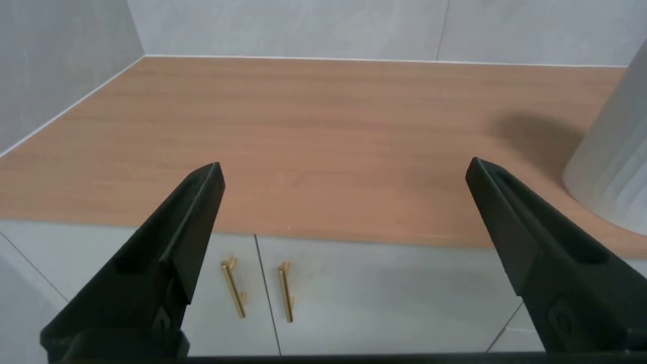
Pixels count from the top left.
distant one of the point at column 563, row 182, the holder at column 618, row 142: point at column 563, row 182
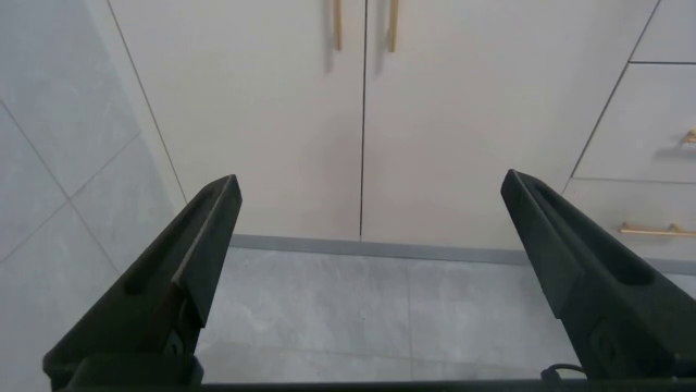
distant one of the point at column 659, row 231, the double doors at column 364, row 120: point at column 659, row 231
